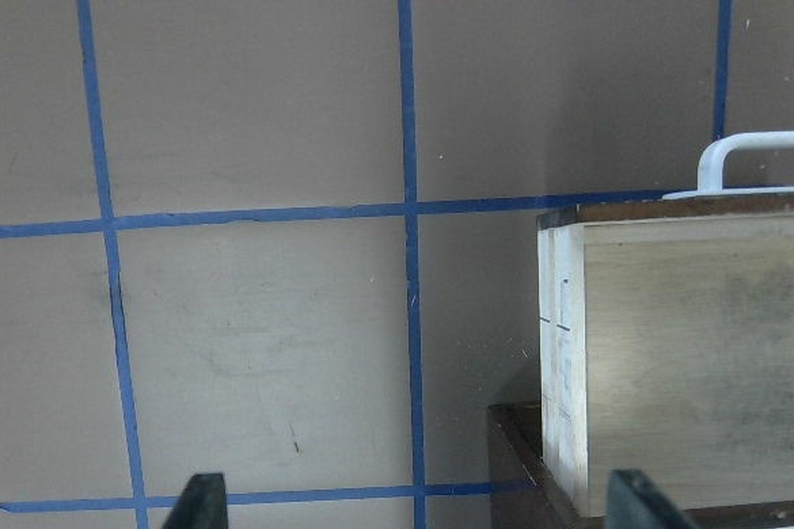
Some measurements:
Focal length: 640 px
forward reach from fingertips to the drawer at x=658, y=353 (centimeters) = 23
the drawer at x=658, y=353 left or right of hand = right
